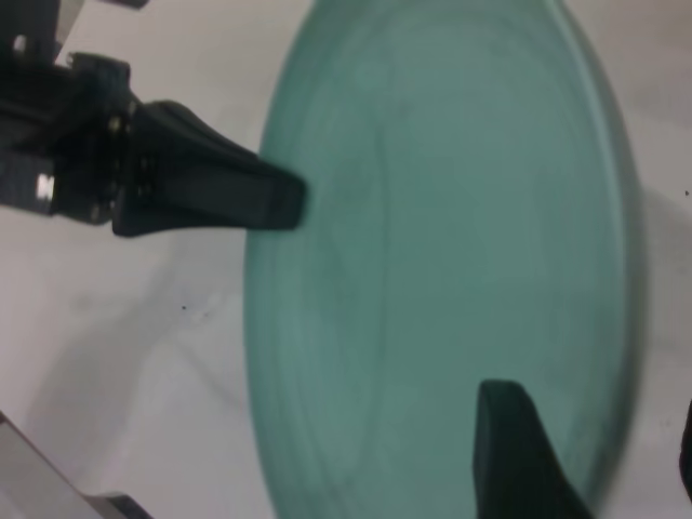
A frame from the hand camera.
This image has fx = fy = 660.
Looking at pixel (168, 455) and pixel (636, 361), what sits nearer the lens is pixel (636, 361).
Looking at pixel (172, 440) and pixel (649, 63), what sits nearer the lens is pixel (649, 63).
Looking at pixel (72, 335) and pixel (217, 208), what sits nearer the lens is pixel (217, 208).
